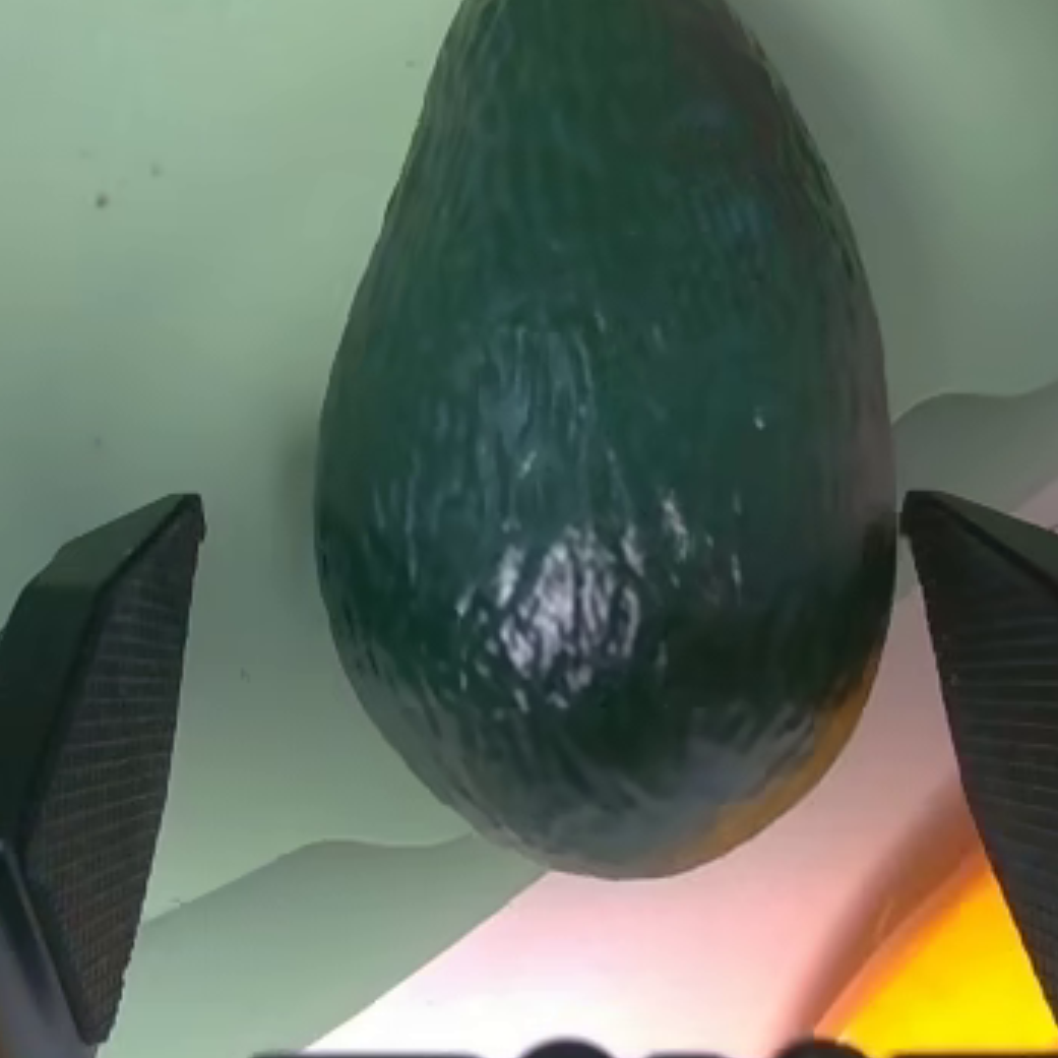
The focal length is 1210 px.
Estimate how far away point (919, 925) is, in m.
0.176
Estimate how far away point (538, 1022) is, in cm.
18.2
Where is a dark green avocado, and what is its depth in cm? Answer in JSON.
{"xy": [602, 495], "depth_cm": 10.0}
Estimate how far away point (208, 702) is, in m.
0.164
